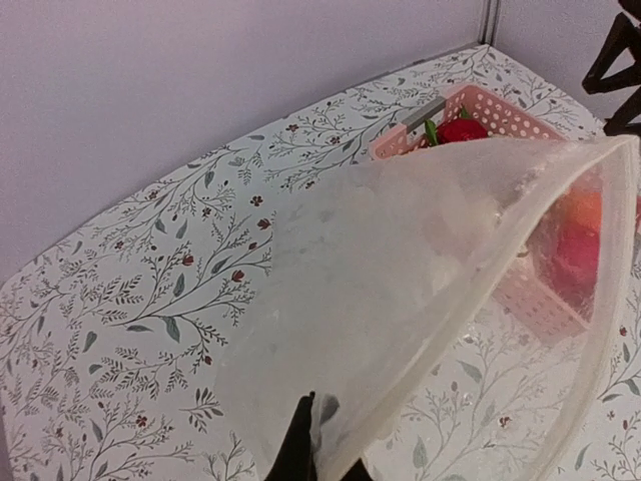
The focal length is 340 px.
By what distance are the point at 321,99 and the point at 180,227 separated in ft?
1.062

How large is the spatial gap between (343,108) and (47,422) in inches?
24.91

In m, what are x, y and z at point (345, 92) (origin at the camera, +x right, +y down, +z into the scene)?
(0.047, -0.244, 0.546)

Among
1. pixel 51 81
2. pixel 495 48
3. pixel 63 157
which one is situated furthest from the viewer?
pixel 495 48

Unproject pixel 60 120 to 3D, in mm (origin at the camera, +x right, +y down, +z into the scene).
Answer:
(-340, -153, 347)

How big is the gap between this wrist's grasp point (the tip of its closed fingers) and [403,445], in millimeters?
235

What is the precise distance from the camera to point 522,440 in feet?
0.804

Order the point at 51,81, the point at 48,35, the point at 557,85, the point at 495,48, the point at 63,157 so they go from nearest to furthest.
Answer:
1. the point at 48,35
2. the point at 51,81
3. the point at 63,157
4. the point at 557,85
5. the point at 495,48

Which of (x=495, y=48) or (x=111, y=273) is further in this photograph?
(x=495, y=48)

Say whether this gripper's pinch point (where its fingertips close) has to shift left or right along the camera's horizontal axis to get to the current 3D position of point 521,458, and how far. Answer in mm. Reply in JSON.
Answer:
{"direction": "right", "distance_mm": 193}

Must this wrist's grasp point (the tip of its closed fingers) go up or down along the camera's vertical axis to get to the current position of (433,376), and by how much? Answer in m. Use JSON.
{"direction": "down", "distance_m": 0.082}

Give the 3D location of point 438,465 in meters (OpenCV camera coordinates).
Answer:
(0.110, 0.208, 0.249)

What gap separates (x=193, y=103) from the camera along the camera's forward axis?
45.0 centimetres

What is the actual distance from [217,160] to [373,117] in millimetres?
246

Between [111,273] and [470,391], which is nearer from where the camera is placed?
[470,391]

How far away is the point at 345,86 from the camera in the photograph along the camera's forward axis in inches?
22.43

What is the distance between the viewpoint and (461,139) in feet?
1.208

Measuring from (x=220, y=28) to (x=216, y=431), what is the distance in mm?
481

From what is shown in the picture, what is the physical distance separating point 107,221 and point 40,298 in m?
0.168

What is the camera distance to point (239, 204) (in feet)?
1.443

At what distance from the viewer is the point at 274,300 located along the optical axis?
0.353 meters

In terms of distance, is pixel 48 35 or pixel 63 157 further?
pixel 63 157

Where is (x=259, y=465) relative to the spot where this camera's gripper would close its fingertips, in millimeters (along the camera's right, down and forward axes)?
(-54, 164, 176)

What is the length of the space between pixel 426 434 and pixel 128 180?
20.56 inches

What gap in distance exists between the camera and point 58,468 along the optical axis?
0.877 feet

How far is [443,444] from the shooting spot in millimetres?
260

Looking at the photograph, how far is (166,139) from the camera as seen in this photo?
468mm
